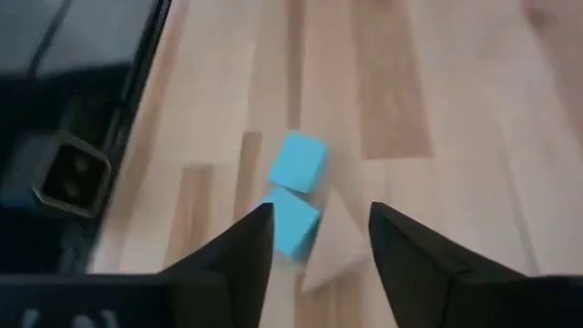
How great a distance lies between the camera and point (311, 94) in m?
0.23

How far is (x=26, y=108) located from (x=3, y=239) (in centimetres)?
12.1

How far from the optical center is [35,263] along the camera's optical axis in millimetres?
205

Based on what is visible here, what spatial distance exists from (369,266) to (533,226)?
9.5cm

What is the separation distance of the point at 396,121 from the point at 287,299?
136mm

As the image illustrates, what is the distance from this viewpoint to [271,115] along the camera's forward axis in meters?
0.22

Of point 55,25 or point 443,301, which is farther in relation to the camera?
point 55,25

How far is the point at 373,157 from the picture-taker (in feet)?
0.65

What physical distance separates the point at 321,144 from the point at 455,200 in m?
0.09

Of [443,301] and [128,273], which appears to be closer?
[443,301]

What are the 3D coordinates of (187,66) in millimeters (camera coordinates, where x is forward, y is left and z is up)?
(258, 94, 86)

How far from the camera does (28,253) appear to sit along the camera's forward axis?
20.9 centimetres

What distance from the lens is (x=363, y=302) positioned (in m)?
0.17

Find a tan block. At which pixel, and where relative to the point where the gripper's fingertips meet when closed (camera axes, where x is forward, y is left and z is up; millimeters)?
[330, 239], offset (57, -9, -23)

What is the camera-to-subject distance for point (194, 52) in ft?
0.87

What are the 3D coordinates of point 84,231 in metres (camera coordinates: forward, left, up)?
(0.207, 0.148, -0.047)

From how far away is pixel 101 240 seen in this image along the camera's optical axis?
0.674ft

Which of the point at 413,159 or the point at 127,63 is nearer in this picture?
the point at 413,159
